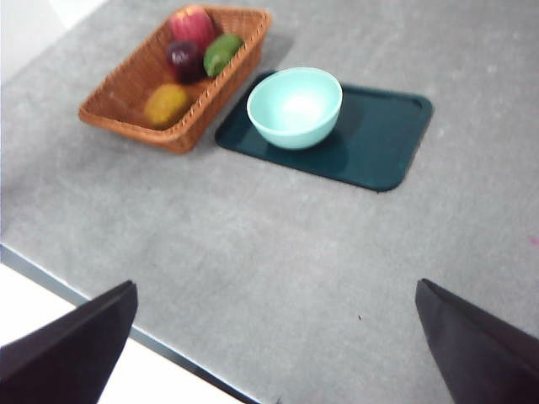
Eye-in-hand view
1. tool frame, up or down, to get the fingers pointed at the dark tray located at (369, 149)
Down.
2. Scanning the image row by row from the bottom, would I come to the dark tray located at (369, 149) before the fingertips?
No.
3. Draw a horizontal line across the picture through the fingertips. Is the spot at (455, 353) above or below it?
Below.
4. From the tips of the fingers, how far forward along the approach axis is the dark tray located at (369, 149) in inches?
14.3 in.
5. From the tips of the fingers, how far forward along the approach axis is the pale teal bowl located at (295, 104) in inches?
17.0 in.
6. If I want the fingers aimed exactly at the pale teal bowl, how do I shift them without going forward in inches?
1.0 in right and 0.3 in up.
